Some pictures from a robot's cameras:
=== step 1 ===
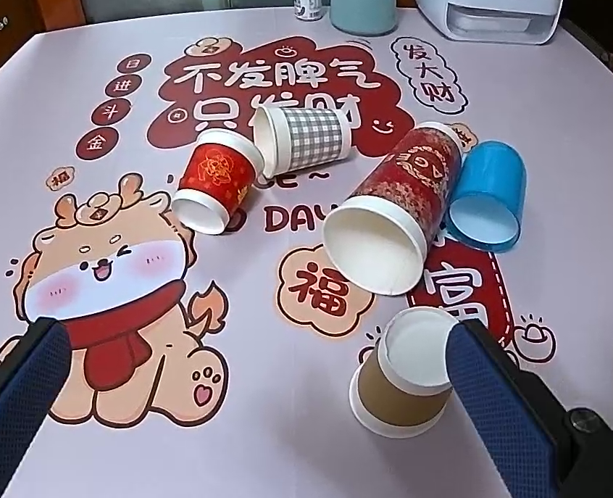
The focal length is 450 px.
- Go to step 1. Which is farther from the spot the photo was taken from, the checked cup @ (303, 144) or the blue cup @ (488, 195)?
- The checked cup, it's more distant.
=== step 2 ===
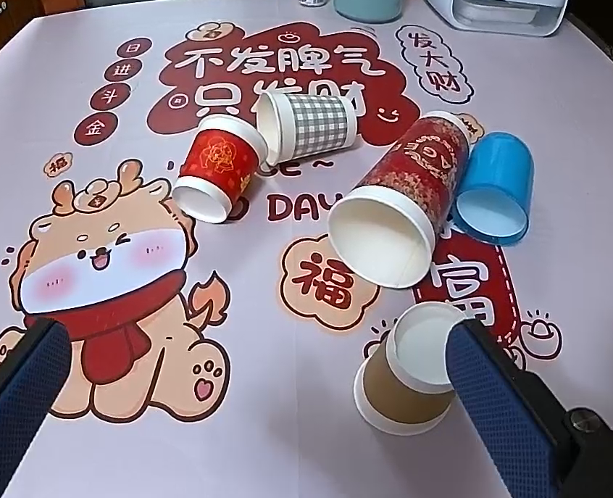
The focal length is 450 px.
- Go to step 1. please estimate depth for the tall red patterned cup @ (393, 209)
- It's roughly 318 mm from the lens.
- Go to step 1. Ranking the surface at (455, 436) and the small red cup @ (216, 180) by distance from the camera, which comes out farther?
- I think the small red cup @ (216, 180).
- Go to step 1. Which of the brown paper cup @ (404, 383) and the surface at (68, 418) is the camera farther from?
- It's the surface at (68, 418).
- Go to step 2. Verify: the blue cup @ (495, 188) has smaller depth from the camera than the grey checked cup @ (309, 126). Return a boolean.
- true
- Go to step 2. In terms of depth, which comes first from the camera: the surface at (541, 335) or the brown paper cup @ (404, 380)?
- I'd say the brown paper cup @ (404, 380).
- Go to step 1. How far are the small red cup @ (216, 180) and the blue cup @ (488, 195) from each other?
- Just about 237 mm.
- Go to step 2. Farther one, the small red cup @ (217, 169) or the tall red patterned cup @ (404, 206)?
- The small red cup is deeper.
